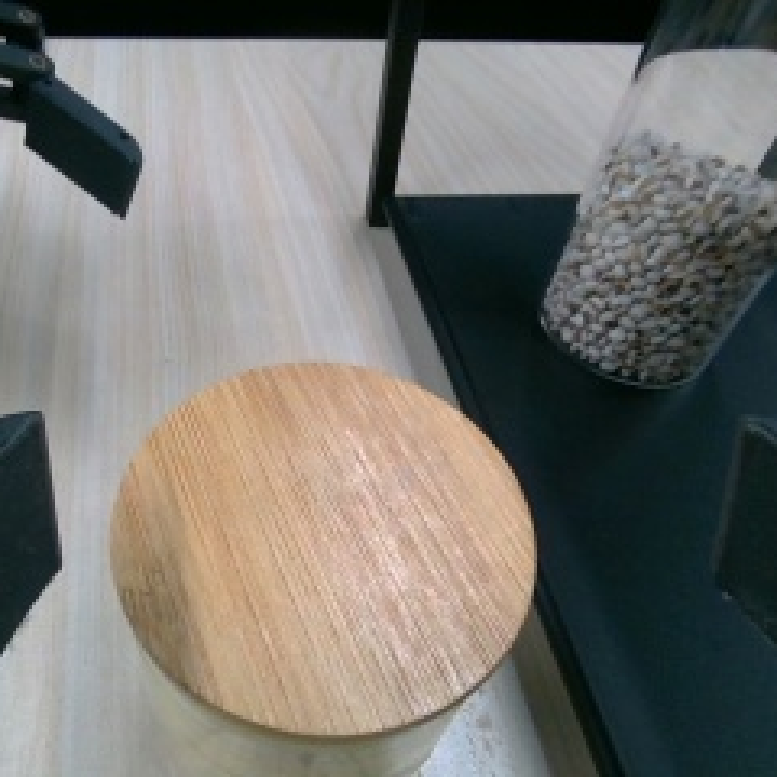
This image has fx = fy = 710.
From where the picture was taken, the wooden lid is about 14.9 cm away.
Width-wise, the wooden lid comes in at 8.8 cm.
